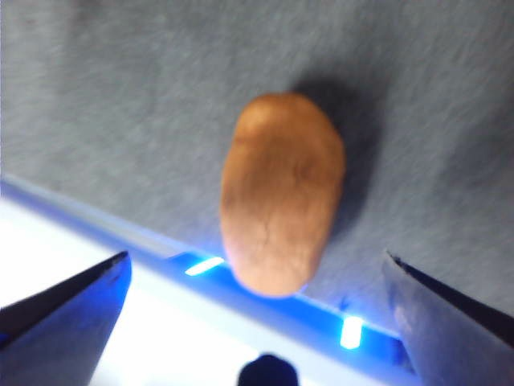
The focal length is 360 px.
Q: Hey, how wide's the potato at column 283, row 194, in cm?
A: Close to 5.6 cm.
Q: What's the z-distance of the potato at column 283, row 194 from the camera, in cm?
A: Somewhere near 15.4 cm.
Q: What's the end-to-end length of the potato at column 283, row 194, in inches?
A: It measures roughly 3.6 in.
